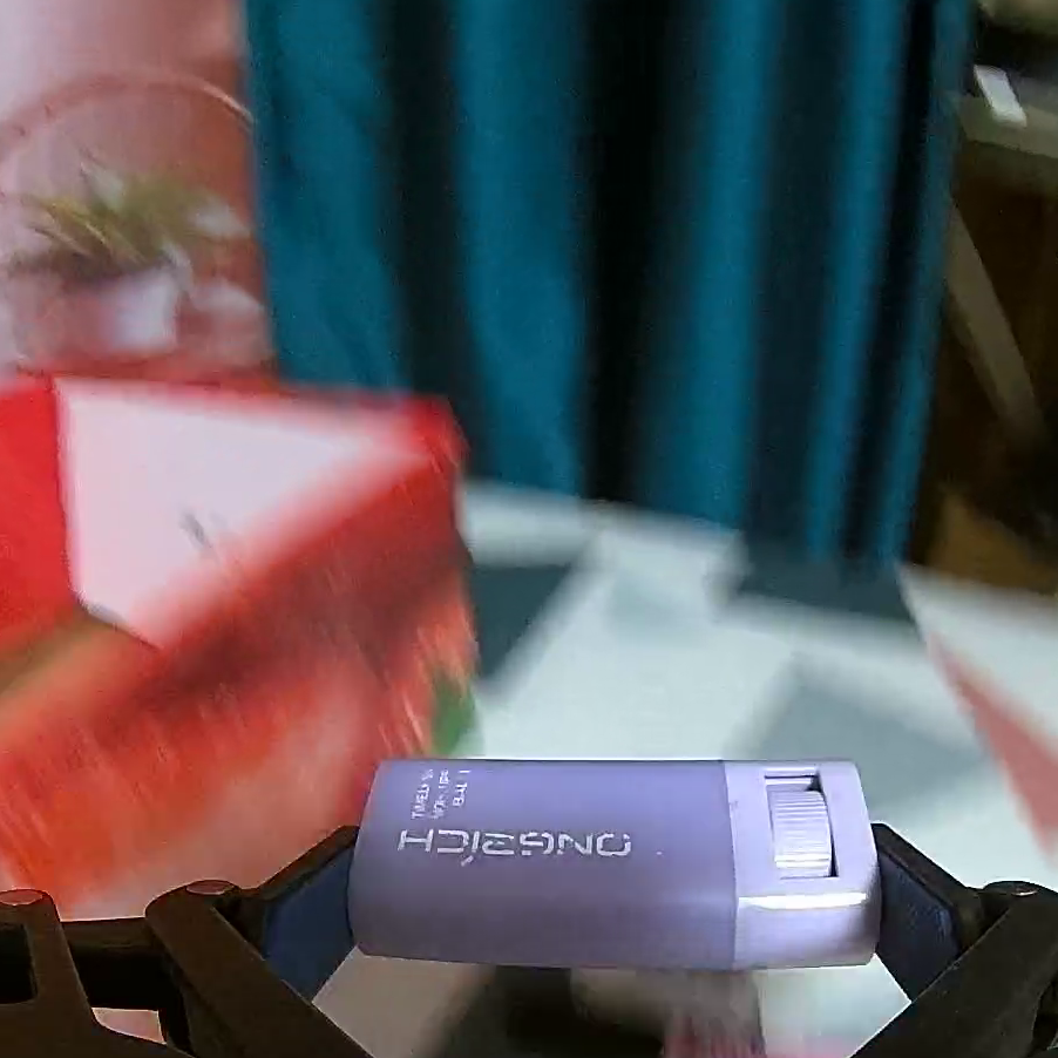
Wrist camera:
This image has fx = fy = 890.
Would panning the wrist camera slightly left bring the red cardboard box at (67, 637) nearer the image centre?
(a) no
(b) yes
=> b
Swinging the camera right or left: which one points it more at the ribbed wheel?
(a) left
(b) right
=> b
